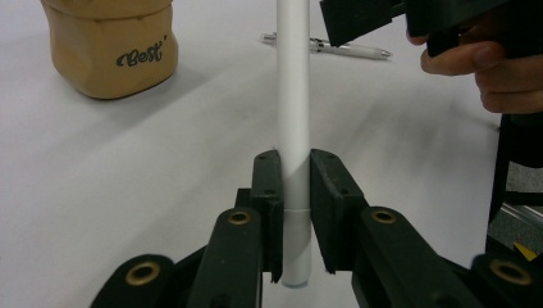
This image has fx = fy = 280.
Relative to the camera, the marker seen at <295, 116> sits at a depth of 87 millimeters.
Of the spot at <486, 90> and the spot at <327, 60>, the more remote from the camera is the spot at <327, 60>.
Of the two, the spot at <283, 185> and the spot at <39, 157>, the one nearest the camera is the spot at <283, 185>.
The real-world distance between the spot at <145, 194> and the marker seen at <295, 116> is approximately 115 millimeters.
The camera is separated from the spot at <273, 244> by 73 millimeters.
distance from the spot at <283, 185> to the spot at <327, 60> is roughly 237 millimeters
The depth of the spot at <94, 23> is 159 millimeters.
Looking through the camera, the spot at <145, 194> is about 161 millimeters away.
